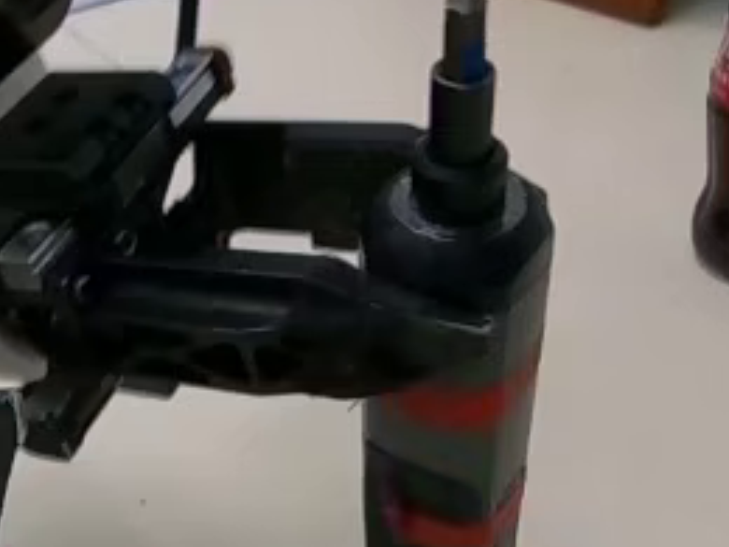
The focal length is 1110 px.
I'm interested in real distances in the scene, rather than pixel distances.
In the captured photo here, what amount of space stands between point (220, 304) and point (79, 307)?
2.8 cm

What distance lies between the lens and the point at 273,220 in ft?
0.790

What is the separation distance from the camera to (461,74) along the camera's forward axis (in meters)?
0.172

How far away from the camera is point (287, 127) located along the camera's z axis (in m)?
0.233

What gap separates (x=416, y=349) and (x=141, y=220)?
0.209 feet

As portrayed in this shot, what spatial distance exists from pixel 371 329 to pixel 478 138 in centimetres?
3.5

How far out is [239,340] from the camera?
0.184 meters

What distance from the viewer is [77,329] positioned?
0.198m

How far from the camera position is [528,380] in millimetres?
216

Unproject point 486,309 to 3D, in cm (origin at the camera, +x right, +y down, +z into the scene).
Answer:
(2.0, 0.6, 18.3)

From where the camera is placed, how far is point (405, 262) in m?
0.184

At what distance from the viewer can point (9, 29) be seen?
0.636ft

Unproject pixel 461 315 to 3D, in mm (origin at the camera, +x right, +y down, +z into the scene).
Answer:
(15, 7, 182)

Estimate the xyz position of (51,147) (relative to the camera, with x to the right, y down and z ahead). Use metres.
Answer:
(-0.057, -0.023, 0.200)

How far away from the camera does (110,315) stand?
0.192 m
